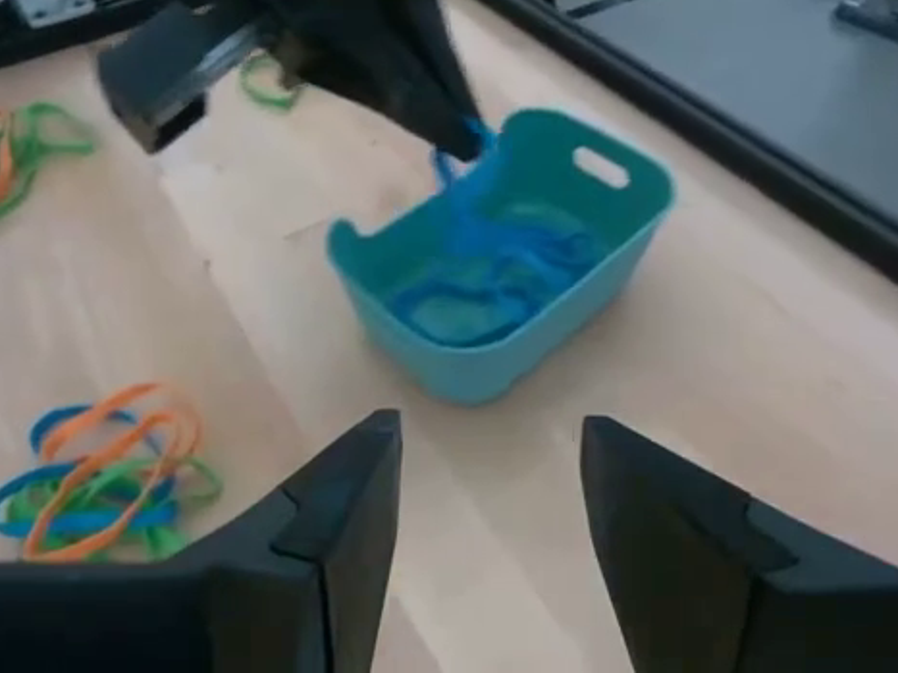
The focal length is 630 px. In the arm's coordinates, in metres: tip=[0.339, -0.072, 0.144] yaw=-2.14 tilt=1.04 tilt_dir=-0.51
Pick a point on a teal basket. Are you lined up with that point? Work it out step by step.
Teal basket: at (540, 188)
Where the gripper would land, going straight down: (507, 642)
Gap right in the picture ≈ 0.035 m
Gap up in the picture ≈ 0.230 m
Picture right, in the arm's axes = (cos(yaw), sin(yaw)) = (cos(-2.14), sin(-2.14)) = (-0.539, -0.842)
Picture up, in the arm's axes = (-sin(yaw), cos(yaw)) = (0.842, -0.539)
Move = gap right × picture right + gap up × picture up = 0.035 × (-0.539, -0.842) + 0.230 × (0.842, -0.539) = (0.175, -0.153) m
Target = tip + move = (0.339, -0.072) + (0.175, -0.153) = (0.514, -0.225) m
Length of the move = √(0.175² + (-0.153)²) = 0.232 m
Lined up (within 0.02 m)? 0.232 ≥ 0.02, so no
